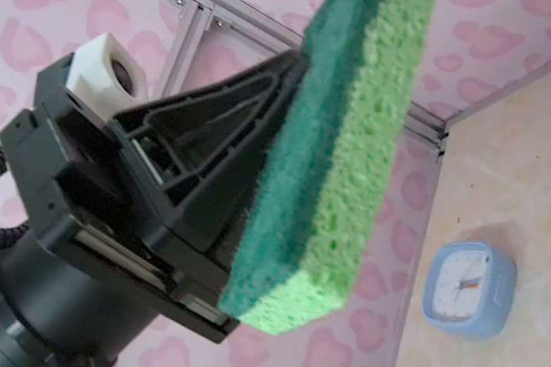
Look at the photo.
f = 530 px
Of the small light-blue clock @ (468, 289) and the held sponge @ (342, 122), the more remote from the camera is the small light-blue clock.
Side to side, the width of the small light-blue clock @ (468, 289) is about ten centimetres.
The small light-blue clock @ (468, 289) lies at a distance from the held sponge @ (342, 122) of about forty-five centimetres.
